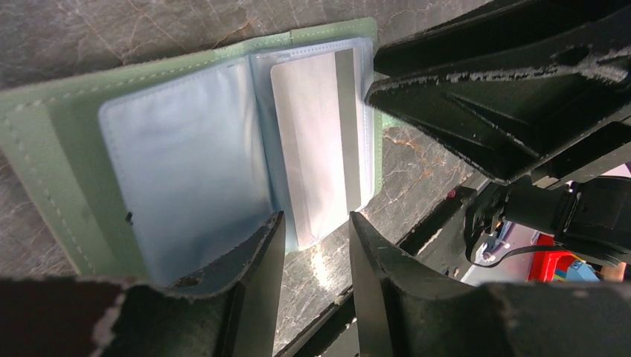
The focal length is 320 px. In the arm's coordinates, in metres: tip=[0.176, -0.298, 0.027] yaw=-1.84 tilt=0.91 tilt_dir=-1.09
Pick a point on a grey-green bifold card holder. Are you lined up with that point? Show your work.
Grey-green bifold card holder: pixel (163, 149)
Where the gripper would land if it went straight down: (303, 213)
Offset right in the image: about -0.058 m
Offset up in the image: about 0.040 m
Image right, in the arm's axes = (cos(yaw), sin(yaw)) = (cos(-1.84), sin(-1.84)) = (-0.266, -0.964)
Image up, in the arm's axes = (-sin(yaw), cos(yaw)) = (0.964, -0.266)
Move = offset right * image right + offset up * image up = -0.058 * (-0.266, -0.964) + 0.040 * (0.964, -0.266) = (0.054, 0.045) m
New position = tip + move = (0.176, -0.298) + (0.054, 0.045) = (0.230, -0.253) m
Length of the move = sqrt(0.054^2 + 0.045^2) = 0.070 m
Lined up (within 0.02 m)? 0.070 >= 0.02, so no
